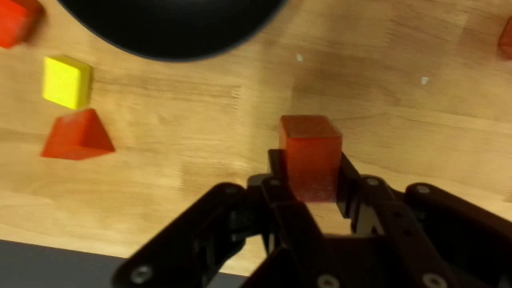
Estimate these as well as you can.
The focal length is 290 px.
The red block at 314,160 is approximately 2.8 cm in width.
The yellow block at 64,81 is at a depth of 24.5 cm.
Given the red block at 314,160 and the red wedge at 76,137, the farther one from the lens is the red wedge.
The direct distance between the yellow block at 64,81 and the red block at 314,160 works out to 22.2 cm.
